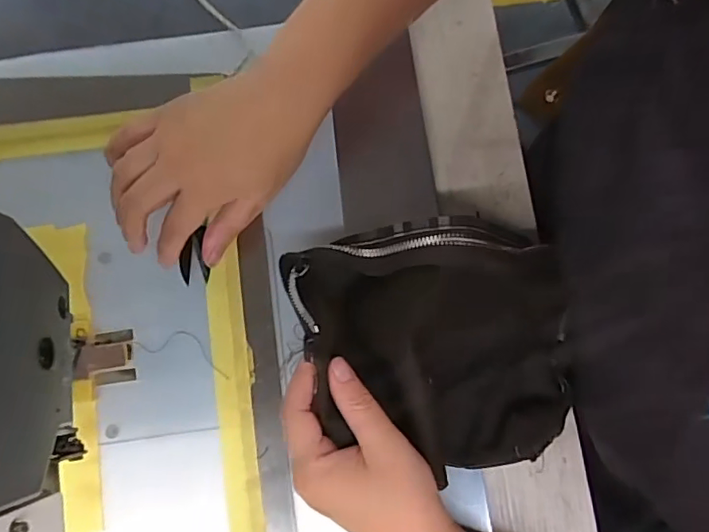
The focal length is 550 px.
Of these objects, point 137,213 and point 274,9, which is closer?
point 137,213

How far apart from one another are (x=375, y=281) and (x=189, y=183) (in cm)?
12.3

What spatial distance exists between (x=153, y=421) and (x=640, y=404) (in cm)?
29.1

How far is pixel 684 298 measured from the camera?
0.853ft

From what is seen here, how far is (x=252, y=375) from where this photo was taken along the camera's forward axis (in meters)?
0.364

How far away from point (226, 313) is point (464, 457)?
0.182m

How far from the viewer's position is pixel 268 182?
334 mm

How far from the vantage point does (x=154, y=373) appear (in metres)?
0.365

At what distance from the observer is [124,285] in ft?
1.232

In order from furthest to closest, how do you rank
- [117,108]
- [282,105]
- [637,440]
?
[117,108]
[282,105]
[637,440]

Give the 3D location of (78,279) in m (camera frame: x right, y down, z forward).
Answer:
(-0.188, 0.009, 0.373)

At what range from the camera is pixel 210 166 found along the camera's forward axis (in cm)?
31.8

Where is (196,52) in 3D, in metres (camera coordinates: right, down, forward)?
(-0.116, -0.156, 0.402)

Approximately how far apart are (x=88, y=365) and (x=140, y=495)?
91mm

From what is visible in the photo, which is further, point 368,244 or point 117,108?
point 117,108

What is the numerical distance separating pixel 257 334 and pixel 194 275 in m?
0.059

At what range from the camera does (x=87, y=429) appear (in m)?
0.354

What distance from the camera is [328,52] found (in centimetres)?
32.8

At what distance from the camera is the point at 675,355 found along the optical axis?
265mm

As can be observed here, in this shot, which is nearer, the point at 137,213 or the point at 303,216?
the point at 137,213

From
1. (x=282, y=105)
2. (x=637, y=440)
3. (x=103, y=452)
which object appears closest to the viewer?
(x=637, y=440)

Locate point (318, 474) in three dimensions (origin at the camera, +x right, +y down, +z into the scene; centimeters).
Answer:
(-1.9, 10.9, 28.6)

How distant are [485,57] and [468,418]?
264 mm
